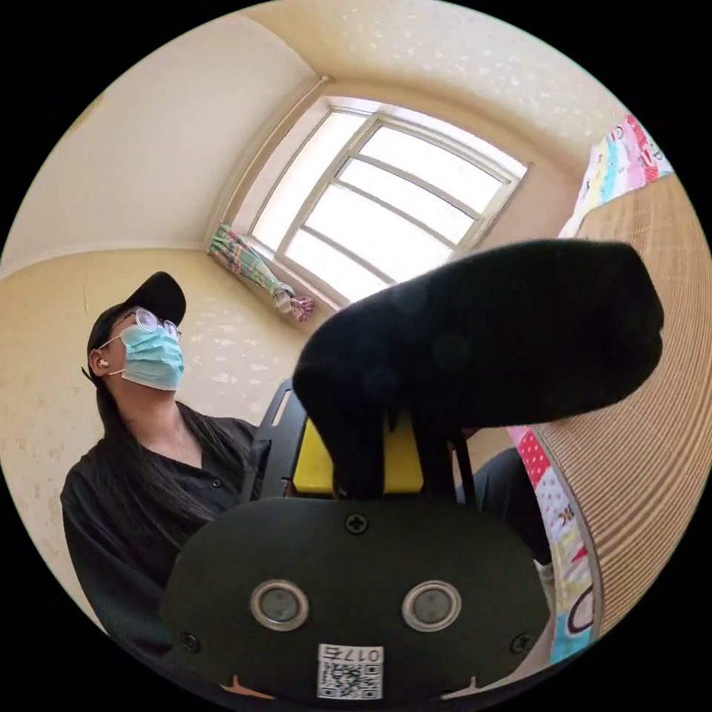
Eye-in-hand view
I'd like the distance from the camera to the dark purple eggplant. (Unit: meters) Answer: I can't tell, because I don't see any dark purple eggplant.
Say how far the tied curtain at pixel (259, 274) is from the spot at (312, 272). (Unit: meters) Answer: 0.48 m
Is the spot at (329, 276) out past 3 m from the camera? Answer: no
